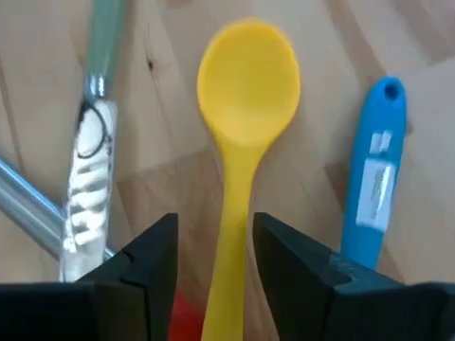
**If the image were flipped so that left becomes right, which side of the yellow spoon located at column 248, row 79 would the blue spoon located at column 381, row 128 be on, right or left?
A: left
B: right**
A

**Which direction in the picture, left or right, would the blue spoon located at column 381, row 128 travel if it were pushed directly toward the gripper?
A: left
B: right**
A

